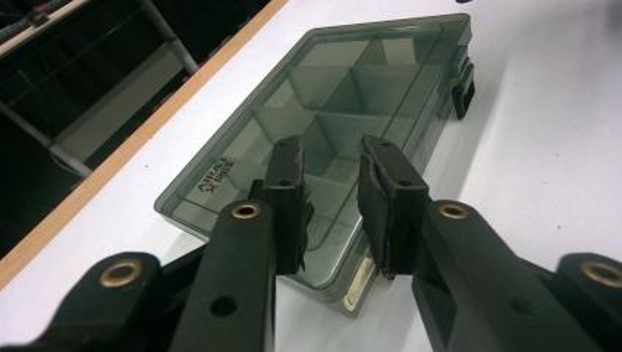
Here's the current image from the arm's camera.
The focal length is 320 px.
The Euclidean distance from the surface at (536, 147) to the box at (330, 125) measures 0.118 meters.
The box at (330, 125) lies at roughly 0.202 meters from the camera.
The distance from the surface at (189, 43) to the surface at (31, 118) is 0.895 meters.
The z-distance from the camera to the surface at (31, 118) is 1.289 meters.
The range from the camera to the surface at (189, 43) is 1.856 meters.
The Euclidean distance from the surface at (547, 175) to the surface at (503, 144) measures 0.030 meters.
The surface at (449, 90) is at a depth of 0.195 meters.
